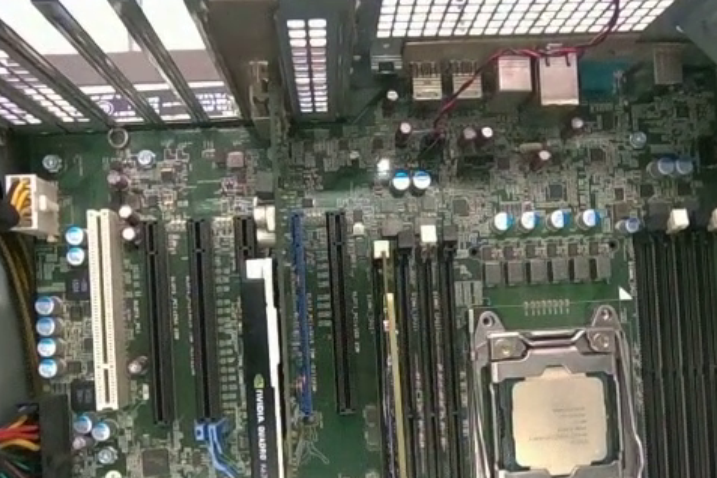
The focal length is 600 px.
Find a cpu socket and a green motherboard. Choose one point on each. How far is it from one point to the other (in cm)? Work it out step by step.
Cpu socket: at (556, 445), depth ≈ 26.9 cm
Green motherboard: at (543, 277), depth ≈ 27.2 cm
Difference in the image plane ≈ 7.7 cm
Depth difference = 27.2 - 26.9 = 0.3 cm
Straight-line distance = sqrt(difference in the image plane^2 + depth difference^2) = sqrt(7.7^2 + 0.3^2) = 7.7 cm
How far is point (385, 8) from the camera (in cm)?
21.4
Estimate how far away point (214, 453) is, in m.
0.253
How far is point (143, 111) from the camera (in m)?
0.251
